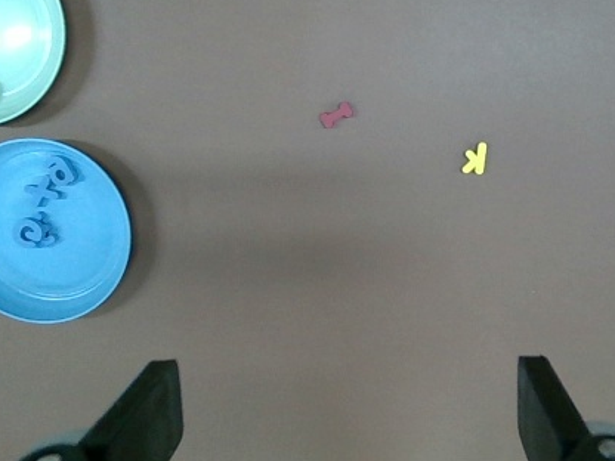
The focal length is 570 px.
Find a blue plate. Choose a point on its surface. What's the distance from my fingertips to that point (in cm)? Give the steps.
Where the fingertips would meet: at (351, 365), depth ≈ 16.4 cm
Blue plate: at (39, 237), depth ≈ 60.1 cm
Ahead = object depth - fingertip depth = 60.1 - 16.4 = 43.7 cm
Right of the fingertips ≈ -36.0 cm
Down from the fingertips ≈ 2.5 cm
Straight-line distance = √(ahead² + right² + down²) = √(43.7² + (-36.0)² + 2.5²) = 56.7 cm
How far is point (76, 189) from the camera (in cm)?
60.6
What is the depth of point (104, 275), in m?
0.609
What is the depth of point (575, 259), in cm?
60.7
